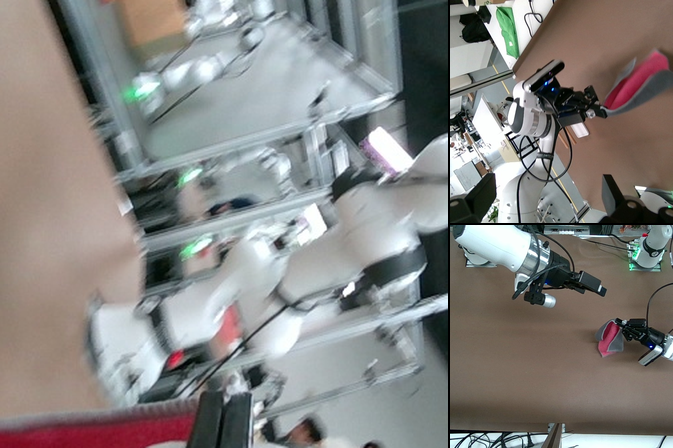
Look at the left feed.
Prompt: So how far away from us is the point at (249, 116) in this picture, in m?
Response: Depth: 2.442 m.

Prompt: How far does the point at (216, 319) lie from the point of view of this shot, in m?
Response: 1.042 m, roughly.

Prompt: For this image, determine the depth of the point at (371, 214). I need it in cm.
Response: That's 74.3 cm.

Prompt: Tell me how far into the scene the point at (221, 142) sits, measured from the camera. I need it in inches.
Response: Close to 91.9 in.

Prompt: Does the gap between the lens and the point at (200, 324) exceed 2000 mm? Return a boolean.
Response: false

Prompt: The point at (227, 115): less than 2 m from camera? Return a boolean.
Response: false

